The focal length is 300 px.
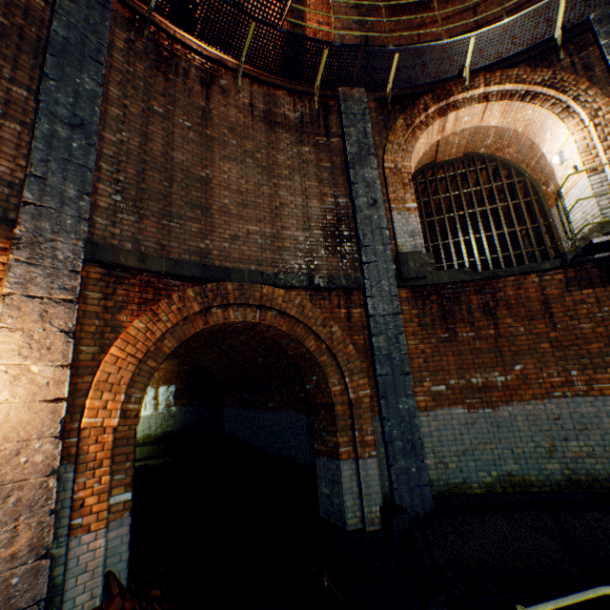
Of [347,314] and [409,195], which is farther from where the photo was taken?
[409,195]

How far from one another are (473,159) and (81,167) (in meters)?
10.5

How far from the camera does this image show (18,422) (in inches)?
125

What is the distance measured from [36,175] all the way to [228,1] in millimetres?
4815

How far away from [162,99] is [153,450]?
16.8 m

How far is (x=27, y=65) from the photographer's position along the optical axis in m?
4.10

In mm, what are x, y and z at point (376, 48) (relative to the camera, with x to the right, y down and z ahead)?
(1546, -5593, 6641)

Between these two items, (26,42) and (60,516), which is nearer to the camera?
(60,516)

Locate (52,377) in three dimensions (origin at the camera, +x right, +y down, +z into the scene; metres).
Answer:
(-2.86, 0.83, 3.46)

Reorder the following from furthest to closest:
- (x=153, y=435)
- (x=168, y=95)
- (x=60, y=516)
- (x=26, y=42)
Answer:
(x=153, y=435) > (x=168, y=95) > (x=26, y=42) > (x=60, y=516)

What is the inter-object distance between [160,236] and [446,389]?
590 cm

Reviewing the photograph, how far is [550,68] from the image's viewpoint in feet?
22.4

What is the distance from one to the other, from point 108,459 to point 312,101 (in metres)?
8.26

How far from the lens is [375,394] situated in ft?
19.2

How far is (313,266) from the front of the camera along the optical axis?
20.6ft

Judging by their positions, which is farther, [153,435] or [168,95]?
[153,435]

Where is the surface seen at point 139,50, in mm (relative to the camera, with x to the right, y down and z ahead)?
(-2995, -4600, 5523)

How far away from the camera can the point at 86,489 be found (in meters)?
3.52

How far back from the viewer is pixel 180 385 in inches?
715

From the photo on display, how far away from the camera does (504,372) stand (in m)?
5.91

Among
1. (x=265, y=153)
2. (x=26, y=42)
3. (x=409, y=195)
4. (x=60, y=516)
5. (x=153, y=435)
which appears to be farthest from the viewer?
(x=153, y=435)

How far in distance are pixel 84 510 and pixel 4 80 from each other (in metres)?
5.35

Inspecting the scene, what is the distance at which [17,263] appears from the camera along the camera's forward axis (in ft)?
11.3
